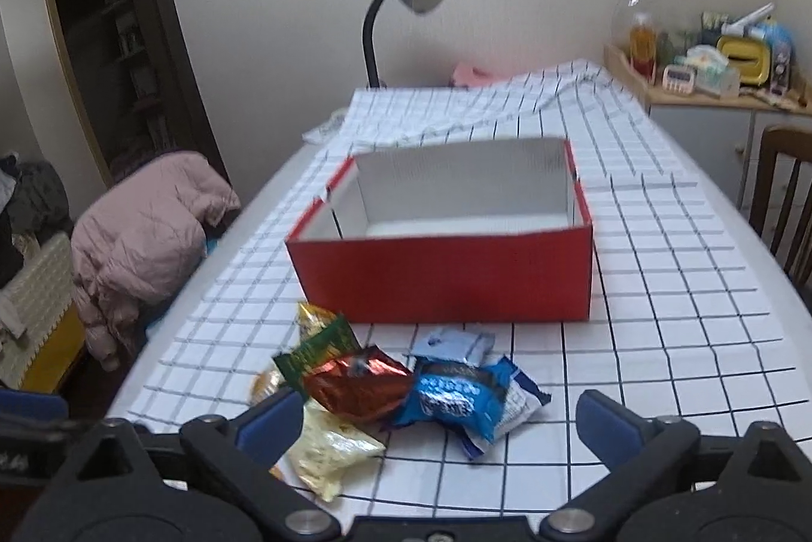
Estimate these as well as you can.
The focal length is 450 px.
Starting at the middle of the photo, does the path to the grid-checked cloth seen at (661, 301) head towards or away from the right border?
towards
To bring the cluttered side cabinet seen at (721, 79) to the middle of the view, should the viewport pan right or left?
right
